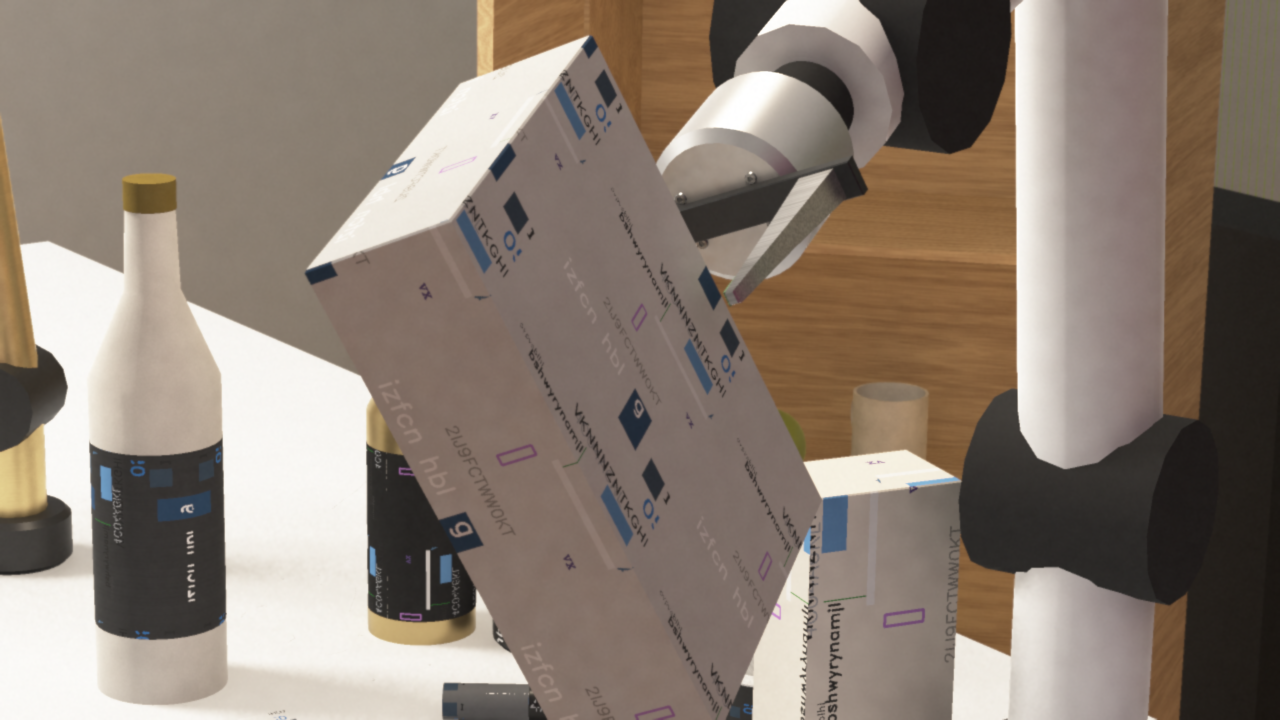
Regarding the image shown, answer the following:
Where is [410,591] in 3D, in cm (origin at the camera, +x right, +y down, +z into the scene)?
(-13.9, 14.0, 185.5)

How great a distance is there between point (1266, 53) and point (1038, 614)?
374.6cm

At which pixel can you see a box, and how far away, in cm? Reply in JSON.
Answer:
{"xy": [573, 393], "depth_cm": 105.2}

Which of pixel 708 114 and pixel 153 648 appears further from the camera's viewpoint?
pixel 153 648

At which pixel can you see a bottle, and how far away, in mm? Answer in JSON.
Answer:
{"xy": [156, 475], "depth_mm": 1728}

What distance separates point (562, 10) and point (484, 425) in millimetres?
1783

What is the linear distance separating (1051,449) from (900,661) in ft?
0.560

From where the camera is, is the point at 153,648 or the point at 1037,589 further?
the point at 153,648

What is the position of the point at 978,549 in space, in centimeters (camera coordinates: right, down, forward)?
(17.5, 9.8, 158.2)

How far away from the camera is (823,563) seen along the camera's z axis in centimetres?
161.4

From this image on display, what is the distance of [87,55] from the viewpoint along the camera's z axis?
4918mm

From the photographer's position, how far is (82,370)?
2.461 meters

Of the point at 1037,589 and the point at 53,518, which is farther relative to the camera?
the point at 53,518

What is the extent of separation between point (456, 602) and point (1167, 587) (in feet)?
1.616

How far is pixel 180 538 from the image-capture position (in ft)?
5.714

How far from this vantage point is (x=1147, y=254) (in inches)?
59.38

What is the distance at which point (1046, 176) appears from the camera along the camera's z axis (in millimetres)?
1495

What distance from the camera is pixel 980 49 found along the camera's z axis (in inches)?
53.86

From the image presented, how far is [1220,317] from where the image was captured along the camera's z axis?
369.1cm
